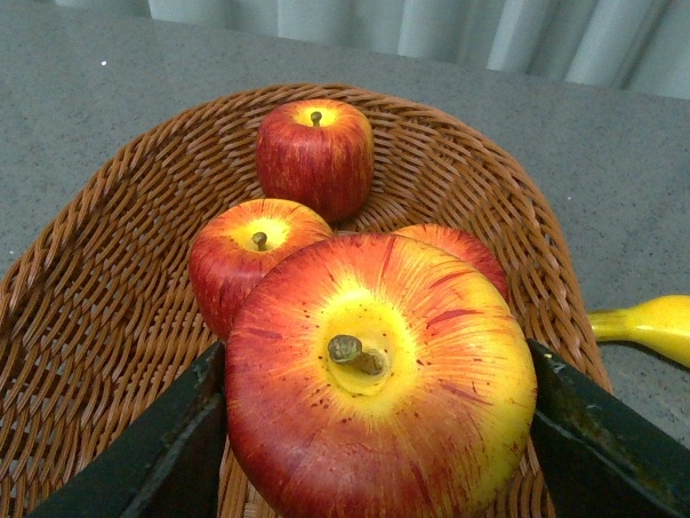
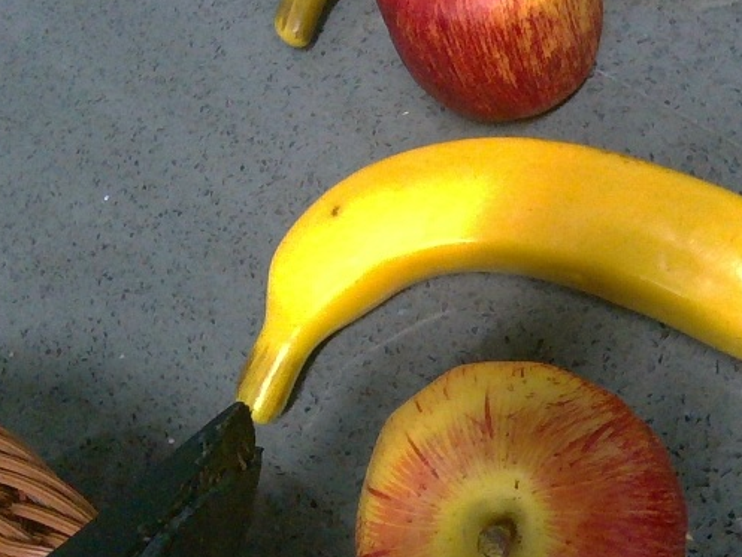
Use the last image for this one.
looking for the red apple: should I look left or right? Right
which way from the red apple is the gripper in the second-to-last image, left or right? Right
